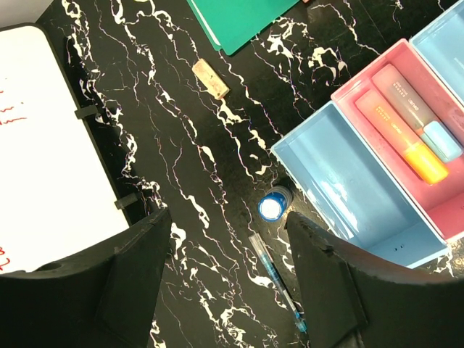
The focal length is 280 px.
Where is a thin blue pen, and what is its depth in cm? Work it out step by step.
Location: (258, 244)
Edges: (253, 235), (305, 330)
Size in pixels = √((305 − 253)² + (330 − 235)²) = 108 px
True size ≈ 14.5 cm
Distance from the camera = focal length × true size / size in pixels = 280 × 14.5 / 108 = 37.6 cm
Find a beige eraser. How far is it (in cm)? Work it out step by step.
Location: (218, 90)
Edges: (196, 63), (223, 96)
Size in pixels = √((223 − 196)² + (96 − 63)²) = 43 px
True size ≈ 5.7 cm
Distance from the camera = focal length × true size / size in pixels = 280 × 5.7 / 43 = 37.1 cm
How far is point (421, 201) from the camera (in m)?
0.308
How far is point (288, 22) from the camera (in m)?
0.333
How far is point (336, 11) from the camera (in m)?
0.315
